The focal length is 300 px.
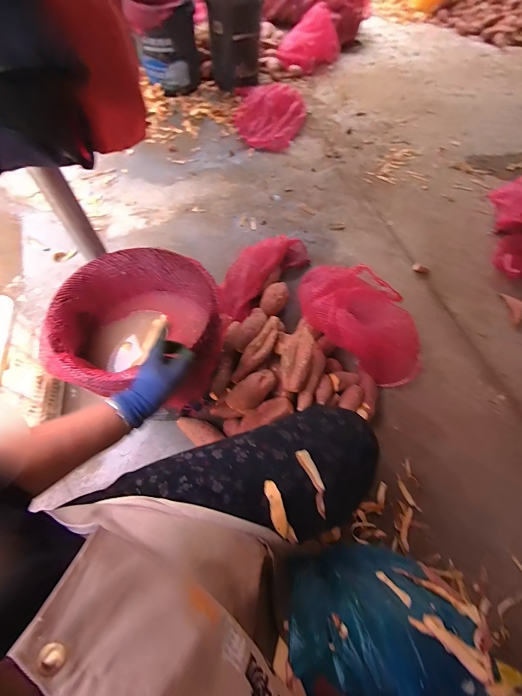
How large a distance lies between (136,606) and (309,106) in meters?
2.040

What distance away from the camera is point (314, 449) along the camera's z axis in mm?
425

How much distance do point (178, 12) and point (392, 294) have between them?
68.86 inches

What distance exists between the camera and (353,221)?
1288 millimetres

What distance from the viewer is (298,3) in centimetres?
184.1

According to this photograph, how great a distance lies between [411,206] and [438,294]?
1.399 ft

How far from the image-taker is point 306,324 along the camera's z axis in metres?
0.964

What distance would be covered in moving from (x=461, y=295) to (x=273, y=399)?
0.831 m

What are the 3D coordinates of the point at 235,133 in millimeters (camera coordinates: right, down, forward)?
(-128, -1072, 1509)

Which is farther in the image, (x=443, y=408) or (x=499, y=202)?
(x=499, y=202)

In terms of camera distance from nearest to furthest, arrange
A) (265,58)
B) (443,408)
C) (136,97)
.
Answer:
(136,97), (443,408), (265,58)

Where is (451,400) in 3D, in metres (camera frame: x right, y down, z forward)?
(0.561, 0.154, 0.888)

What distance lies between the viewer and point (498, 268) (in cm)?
111.9

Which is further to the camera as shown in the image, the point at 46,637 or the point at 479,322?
the point at 479,322

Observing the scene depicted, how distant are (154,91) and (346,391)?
1882 mm

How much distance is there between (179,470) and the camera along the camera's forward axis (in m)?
0.409

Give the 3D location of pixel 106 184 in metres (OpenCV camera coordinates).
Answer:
(-0.696, -0.738, 1.361)

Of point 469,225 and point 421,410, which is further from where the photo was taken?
point 469,225

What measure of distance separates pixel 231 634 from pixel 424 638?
0.262 meters

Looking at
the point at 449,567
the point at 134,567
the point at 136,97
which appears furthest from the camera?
the point at 449,567

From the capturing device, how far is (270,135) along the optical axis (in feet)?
4.843

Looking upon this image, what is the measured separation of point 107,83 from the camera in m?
0.430

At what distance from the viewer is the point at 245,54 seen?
154.3 centimetres
